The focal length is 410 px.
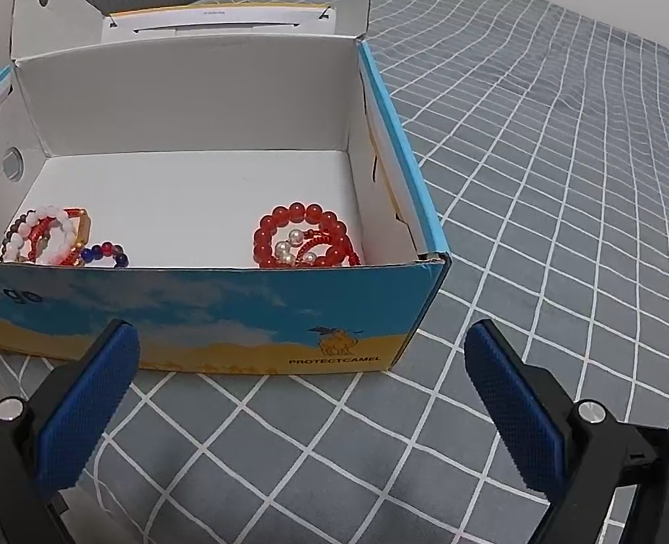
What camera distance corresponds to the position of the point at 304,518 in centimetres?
18.6

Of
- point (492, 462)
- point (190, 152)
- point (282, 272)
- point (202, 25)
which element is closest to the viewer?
point (282, 272)

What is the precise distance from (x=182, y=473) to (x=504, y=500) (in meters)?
0.182

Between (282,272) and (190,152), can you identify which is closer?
(282,272)

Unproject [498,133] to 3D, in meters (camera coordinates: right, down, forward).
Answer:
(0.206, -0.164, 0.449)

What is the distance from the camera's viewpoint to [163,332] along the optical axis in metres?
0.190

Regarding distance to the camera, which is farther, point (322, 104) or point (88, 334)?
point (322, 104)

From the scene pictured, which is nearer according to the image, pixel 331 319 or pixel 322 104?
pixel 331 319

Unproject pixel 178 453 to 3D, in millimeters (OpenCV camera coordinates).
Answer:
(-86, 106, 203)

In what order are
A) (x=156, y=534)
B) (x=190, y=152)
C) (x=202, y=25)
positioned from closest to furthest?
(x=156, y=534) < (x=190, y=152) < (x=202, y=25)

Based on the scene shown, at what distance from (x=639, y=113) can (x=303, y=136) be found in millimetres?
672

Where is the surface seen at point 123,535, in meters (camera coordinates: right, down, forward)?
(-0.118, 0.163, 0.178)

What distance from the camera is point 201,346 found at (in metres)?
0.205

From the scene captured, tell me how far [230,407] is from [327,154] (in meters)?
0.249

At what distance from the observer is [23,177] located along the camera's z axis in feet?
0.980

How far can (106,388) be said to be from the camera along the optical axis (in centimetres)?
8.6

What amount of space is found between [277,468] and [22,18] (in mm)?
445

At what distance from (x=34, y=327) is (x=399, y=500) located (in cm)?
22.6

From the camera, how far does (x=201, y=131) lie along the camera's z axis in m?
0.345

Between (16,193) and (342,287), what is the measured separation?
33.3 centimetres

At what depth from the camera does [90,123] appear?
1.043 feet

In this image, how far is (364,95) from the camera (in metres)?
0.284

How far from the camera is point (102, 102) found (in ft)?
0.993
